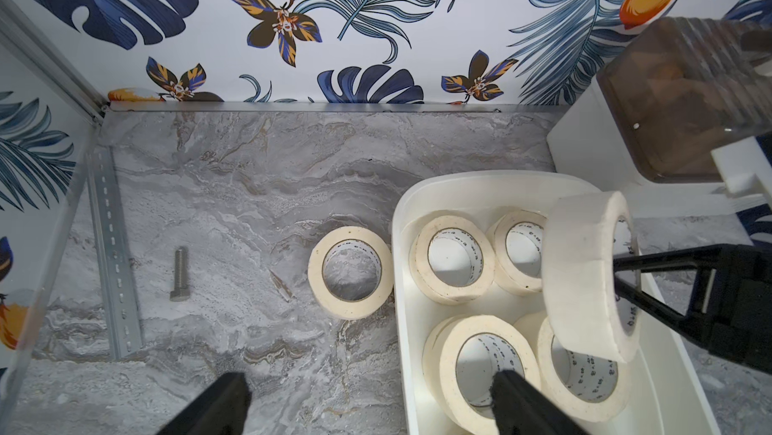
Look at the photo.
my fingertips and the bolt: how far apart? I need it in cm.
Answer: 36 centimetres
What's the lateral misalignment of the roll at (x=589, y=227) relative to the jaws? I need it in cm.
Answer: 16 centimetres right
I need the approach-axis distance from the fingertips to the roll at (x=589, y=227). I need it in cm.
Answer: 12 centimetres
